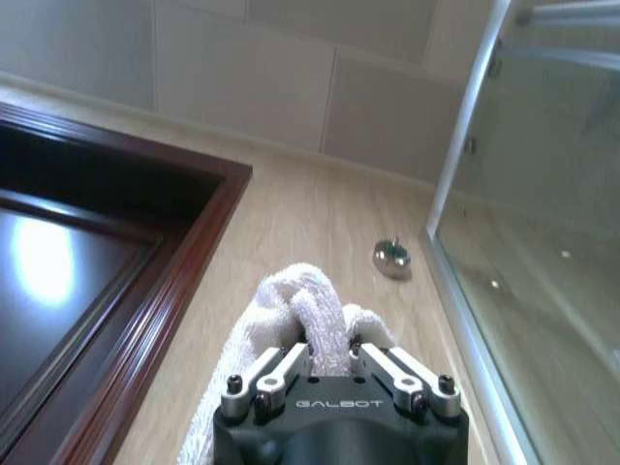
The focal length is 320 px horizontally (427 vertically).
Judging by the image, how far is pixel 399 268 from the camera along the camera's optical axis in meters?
0.753

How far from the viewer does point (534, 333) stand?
0.525 meters

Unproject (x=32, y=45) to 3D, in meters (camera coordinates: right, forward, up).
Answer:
(-1.005, 1.126, 0.511)

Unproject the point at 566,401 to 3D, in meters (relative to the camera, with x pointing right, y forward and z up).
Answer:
(0.349, 0.434, -0.172)

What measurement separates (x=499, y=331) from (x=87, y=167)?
109.3cm

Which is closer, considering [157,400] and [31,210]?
[157,400]

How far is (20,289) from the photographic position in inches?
25.22

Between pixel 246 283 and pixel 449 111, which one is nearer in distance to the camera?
pixel 246 283

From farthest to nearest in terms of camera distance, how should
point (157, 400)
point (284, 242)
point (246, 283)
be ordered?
point (284, 242), point (246, 283), point (157, 400)

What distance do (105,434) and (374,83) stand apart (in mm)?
1037

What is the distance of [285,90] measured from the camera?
3.700 ft

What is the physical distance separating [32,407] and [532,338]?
799mm

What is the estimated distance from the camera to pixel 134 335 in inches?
18.41

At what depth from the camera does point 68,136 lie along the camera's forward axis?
907mm

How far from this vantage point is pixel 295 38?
1.066m

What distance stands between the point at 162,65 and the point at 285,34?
452 millimetres

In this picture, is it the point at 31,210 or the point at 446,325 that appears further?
the point at 31,210

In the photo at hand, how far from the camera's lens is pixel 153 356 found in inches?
17.92

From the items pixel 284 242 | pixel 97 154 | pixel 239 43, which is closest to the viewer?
pixel 284 242

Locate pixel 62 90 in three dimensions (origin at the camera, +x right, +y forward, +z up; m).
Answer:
(-0.940, 1.173, 0.408)

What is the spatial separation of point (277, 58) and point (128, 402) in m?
0.938

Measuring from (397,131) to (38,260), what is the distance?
1.079m

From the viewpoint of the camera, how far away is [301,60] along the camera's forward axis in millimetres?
1089
